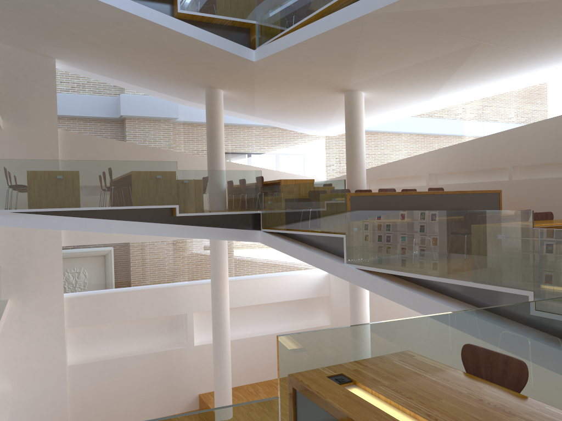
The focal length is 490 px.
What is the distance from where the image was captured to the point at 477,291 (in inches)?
213

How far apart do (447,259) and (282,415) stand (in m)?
3.53

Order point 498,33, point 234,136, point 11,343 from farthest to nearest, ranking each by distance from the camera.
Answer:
1. point 234,136
2. point 11,343
3. point 498,33

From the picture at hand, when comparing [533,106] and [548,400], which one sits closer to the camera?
[548,400]

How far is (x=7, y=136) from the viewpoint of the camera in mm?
11187

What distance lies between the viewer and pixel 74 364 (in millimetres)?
11980

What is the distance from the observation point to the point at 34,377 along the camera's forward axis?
11.4m

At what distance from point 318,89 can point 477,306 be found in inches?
259

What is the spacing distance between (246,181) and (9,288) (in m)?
6.43

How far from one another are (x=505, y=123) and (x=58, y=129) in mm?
10137

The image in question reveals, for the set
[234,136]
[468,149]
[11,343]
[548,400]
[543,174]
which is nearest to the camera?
[548,400]

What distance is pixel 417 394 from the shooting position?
2107 millimetres

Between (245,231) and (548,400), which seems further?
(245,231)

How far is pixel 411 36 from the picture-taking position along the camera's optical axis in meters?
7.13

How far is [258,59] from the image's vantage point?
906 centimetres

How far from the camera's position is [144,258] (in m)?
12.9

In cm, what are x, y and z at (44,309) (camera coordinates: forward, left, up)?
(1153, 561, -235)

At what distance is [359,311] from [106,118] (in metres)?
7.90

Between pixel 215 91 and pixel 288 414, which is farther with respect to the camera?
pixel 215 91

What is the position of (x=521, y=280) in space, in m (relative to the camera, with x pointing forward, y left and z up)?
(4.70, -2.32, -0.68)

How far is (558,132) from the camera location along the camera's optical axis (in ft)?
27.1

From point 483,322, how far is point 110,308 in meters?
11.0

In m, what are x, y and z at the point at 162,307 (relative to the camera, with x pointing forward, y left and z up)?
(12.86, 3.14, -2.57)
